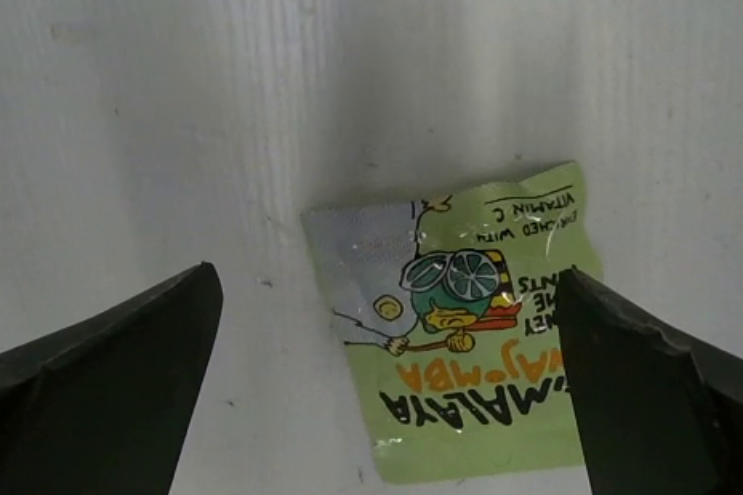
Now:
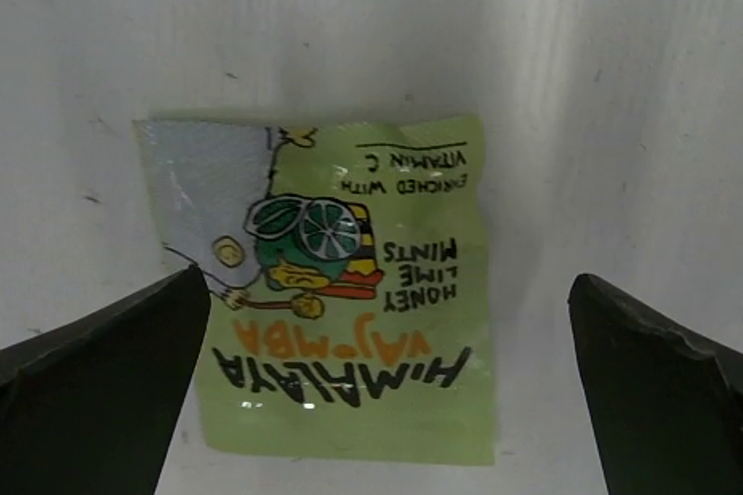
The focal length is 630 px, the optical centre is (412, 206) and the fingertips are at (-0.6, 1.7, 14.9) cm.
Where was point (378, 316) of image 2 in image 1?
[521, 340]
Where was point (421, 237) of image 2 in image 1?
[549, 268]
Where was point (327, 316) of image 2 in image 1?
[477, 348]
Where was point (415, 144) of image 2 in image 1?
[532, 194]
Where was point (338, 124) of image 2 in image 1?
[468, 188]
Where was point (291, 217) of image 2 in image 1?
[439, 270]
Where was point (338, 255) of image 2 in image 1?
[482, 294]
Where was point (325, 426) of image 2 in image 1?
[482, 446]
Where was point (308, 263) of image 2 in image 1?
[457, 305]
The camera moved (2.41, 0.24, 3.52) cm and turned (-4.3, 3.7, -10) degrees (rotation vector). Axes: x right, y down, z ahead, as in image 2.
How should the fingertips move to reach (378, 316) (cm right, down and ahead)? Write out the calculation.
Match in image 1: (521, 340)
Lens distortion: small
Corrected for the turn = (521, 340) rotated by (4.3, -3.7, 10) degrees = (458, 304)
Shift in x = 458 - 378 = 80 px
Pixels from centre = 458 - 412 = 46 px
Depth = (focal length * move right - pixels from centre * move ahead) / shift = (630 * 2.41 - 46 * 3.52) / 80 = (1518.3 - 161.92) / 80 = 1356.38 / 80 = 17.0 cm
Right of the camera = (x - centre x) * depth / focal length = (378 - 412) * 17.0 / 630 = -0.9 cm
Down from the camera = (y - centre y) * depth / focal length = (316 - 206) * 17.0 / 630 = 3.0 cm
From the fingertips = (right, down, depth) - fingertips = (-0.9, 3.0, 17.0) - (-0.6, 1.7, 14.9) = (-0.3, 1.3, 2.1) cm
Between the fingers? no
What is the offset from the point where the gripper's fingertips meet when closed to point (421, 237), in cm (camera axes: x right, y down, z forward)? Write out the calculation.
Match in image 1: (549, 268)
Lens distortion: small
Corrected for the turn = (549, 268) rotated by (4.3, -3.7, 10) degrees = (498, 239)
Shift in x = 498 - 421 = 77 px
Pixels from centre = 498 - 412 = 86 px
Depth = (focal length * move right - pixels from centre * move ahead) / shift = (630 * 2.41 - 86 * 3.52) / 77 = (1518.3 - 302.72) / 77 = 1215.58 / 77 = 15.8 cm
Right of the camera = (x - centre x) * depth / focal length = (421 - 412) * 15.8 / 630 = 0.2 cm
Down from the camera = (y - centre y) * depth / focal length = (237 - 206) * 15.8 / 630 = 0.8 cm
From the fingertips = (right, down, depth) - fingertips = (0.2, 0.8, 15.8) - (-0.6, 1.7, 14.9) = (0.8, -0.9, 0.9) cm
Between the fingers? maybe
